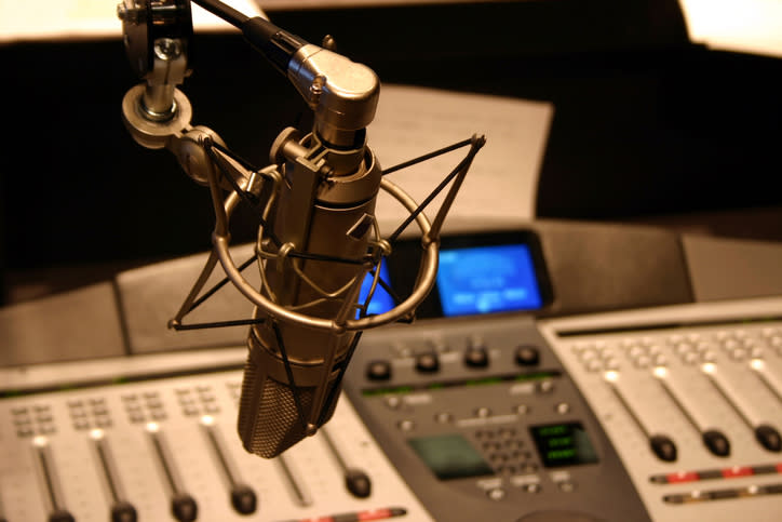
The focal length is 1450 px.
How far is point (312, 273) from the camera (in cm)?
80.5
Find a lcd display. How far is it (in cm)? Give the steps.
Location: (487, 280)
Edges: (437, 281), (536, 279)
Apparent span = sqrt((536 - 437)^2 + (281 - 279)^2) = 99 px
Real span: about 8.9 cm
Distance = focal length * real span / apparent span = 1450 * 8.9 / 99 = 130.4 cm
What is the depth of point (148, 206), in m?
1.378
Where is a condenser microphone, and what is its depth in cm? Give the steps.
Location: (323, 241)
Edges: (284, 449), (336, 53)
Apparent span = sqrt((336 - 284)^2 + (449 - 53)^2) = 399 px
Real span: about 21.9 cm
Distance = focal length * real span / apparent span = 1450 * 21.9 / 399 = 79.6 cm
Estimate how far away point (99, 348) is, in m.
1.207
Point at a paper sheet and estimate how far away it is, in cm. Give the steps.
Location: (452, 125)
Edges: (367, 132), (538, 164)
Apparent span = sqrt((538 - 367)^2 + (164 - 132)^2) = 174 px
Real span: about 15.8 cm
Distance = focal length * real span / apparent span = 1450 * 15.8 / 174 = 131.7 cm
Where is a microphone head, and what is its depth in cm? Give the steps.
Location: (280, 402)
Edges: (256, 454), (298, 364)
Apparent span = sqrt((298 - 256)^2 + (454 - 364)^2) = 99 px
Real span: about 5.9 cm
Distance = focal length * real span / apparent span = 1450 * 5.9 / 99 = 86.4 cm
